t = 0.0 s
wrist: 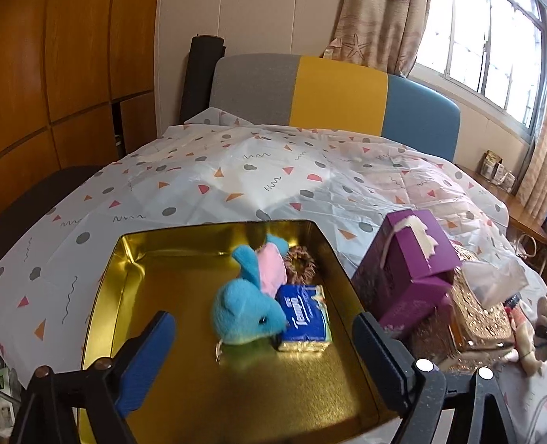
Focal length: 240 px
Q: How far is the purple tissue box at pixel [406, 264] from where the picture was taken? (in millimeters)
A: 195 mm
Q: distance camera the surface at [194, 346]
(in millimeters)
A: 222 mm
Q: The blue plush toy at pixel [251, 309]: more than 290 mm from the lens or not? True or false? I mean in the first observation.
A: false
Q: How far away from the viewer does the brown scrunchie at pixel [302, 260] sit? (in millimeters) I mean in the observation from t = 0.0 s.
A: 329 mm
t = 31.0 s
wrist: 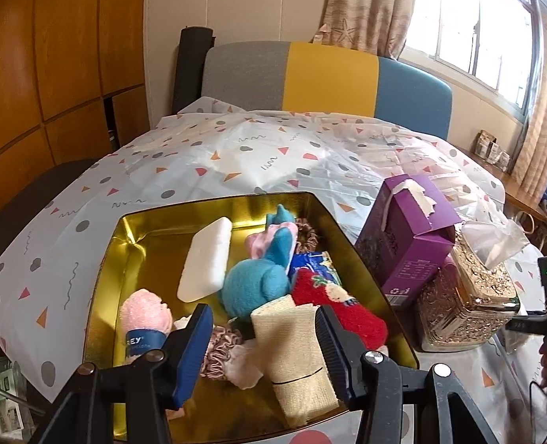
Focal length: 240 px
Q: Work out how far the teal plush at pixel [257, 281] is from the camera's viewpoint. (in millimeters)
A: 196 mm
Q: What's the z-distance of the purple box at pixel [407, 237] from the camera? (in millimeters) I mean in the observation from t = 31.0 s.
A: 197 mm
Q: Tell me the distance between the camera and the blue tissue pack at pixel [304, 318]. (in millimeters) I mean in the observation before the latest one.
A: 233 mm
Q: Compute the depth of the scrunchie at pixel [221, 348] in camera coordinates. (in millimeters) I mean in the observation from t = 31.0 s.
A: 171 mm
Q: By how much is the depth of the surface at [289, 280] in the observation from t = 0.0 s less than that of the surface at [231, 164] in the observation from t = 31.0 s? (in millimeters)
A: 194 mm
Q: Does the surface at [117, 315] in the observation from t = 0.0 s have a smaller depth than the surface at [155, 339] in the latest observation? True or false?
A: false
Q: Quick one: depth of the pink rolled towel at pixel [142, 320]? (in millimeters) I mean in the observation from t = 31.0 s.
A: 181 mm
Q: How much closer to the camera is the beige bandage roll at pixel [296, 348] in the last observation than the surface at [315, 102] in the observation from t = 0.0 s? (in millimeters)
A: 737 mm
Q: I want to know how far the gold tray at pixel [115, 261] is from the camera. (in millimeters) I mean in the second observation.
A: 245 mm
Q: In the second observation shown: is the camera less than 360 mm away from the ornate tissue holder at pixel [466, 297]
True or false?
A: true
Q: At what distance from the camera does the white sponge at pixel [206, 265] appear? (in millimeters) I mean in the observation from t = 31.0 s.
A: 229 mm
